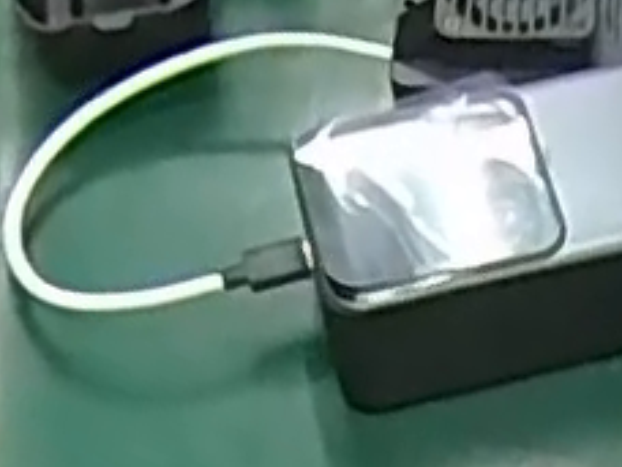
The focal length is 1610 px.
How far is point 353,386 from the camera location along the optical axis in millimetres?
395

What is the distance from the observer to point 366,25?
1.613ft

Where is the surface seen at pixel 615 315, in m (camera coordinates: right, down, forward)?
(0.073, 0.020, 0.384)

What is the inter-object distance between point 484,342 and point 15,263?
12.0 cm

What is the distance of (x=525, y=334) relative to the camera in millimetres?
387

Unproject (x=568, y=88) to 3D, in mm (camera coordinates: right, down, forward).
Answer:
(61, -35, 381)

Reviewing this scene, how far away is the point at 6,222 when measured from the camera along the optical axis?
1.396 ft

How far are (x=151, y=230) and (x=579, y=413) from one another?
0.125 metres

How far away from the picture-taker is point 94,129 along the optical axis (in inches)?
17.35

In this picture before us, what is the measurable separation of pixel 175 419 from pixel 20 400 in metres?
0.040

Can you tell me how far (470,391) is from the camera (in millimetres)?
393

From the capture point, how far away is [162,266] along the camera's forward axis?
0.433m

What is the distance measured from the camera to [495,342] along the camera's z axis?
1.273ft

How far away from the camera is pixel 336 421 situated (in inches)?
15.44

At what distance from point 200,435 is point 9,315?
0.205ft

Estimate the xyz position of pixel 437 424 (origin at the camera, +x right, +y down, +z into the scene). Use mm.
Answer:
(30, 46, 390)
